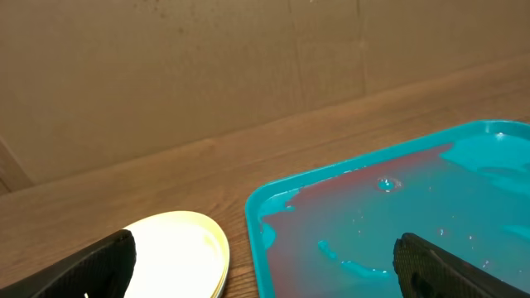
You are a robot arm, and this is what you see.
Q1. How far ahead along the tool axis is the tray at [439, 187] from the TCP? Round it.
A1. 0.20 meters

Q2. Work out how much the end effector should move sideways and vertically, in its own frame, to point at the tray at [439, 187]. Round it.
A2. right by 0.21 meters, down by 0.11 meters

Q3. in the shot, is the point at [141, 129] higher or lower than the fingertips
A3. higher

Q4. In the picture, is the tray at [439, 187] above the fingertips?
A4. yes

